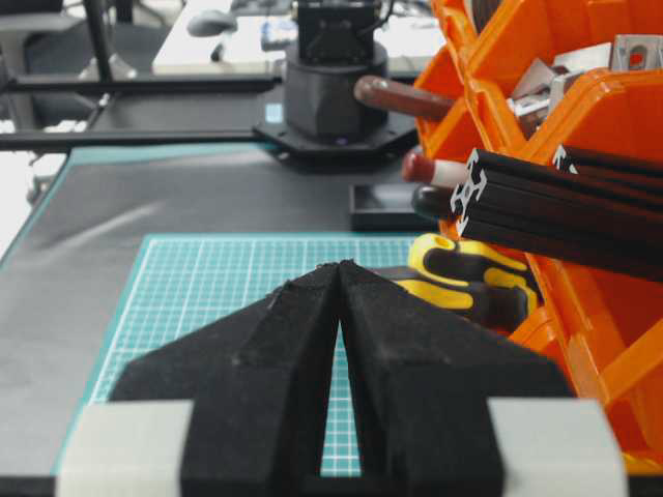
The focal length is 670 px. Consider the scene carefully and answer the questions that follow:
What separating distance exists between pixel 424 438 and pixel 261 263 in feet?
1.540

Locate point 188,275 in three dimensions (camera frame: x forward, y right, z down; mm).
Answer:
(522, -108, 14)

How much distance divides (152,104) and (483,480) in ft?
2.469

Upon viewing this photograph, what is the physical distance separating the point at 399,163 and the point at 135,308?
11.98 inches

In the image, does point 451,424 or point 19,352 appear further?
point 19,352

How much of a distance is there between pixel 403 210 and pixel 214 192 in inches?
6.89

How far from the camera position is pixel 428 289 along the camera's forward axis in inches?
12.02

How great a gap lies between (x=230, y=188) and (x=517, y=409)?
0.560 meters

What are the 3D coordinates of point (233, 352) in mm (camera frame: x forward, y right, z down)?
(88, -12, 12)

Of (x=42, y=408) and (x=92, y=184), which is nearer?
(x=42, y=408)

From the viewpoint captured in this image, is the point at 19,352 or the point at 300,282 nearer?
the point at 300,282

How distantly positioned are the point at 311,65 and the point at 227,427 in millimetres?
569

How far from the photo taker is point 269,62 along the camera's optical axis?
850 millimetres

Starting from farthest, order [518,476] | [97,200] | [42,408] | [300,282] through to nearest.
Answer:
[97,200] → [42,408] → [300,282] → [518,476]

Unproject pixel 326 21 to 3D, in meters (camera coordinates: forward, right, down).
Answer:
(0.591, -0.001, -0.208)

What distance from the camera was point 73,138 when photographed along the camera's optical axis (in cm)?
68.3

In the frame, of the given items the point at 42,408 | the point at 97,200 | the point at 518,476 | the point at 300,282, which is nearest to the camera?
the point at 518,476

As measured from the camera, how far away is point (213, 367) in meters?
0.083

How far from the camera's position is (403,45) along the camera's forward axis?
0.887 metres

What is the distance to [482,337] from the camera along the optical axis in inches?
3.91

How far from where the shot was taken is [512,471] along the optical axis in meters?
0.069

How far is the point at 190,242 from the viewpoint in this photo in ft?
1.807

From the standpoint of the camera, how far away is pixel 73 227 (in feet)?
1.871
